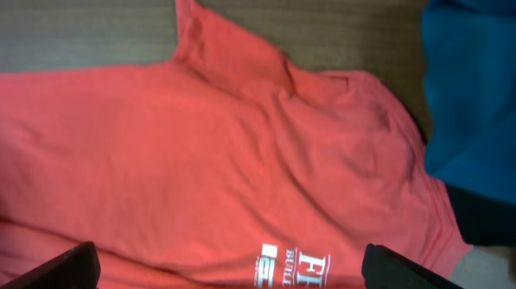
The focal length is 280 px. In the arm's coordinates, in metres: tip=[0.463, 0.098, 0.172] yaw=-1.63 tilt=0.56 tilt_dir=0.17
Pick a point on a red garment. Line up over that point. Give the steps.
Red garment: pixel (219, 160)
Going straight down, the gripper lands at: (264, 211)
Error right in the image ≈ -0.045 m
Error up in the image ≈ 0.050 m
Image right, in the arm's axes = (cos(yaw), sin(yaw)) = (cos(-1.63), sin(-1.63)) = (-0.059, -0.998)
Image up, in the arm's axes = (-sin(yaw), cos(yaw)) = (0.998, -0.059)
Move = error right × image right + error up × image up = -0.045 × (-0.059, -0.998) + 0.050 × (0.998, -0.059) = (0.053, 0.042) m
New position = tip + move = (0.463, 0.098) + (0.053, 0.042) = (0.516, 0.140) m
Length of the move = √(0.053² + 0.042²) = 0.068 m
Already lined up (within 0.02 m)? 0.068 ≥ 0.02, so no
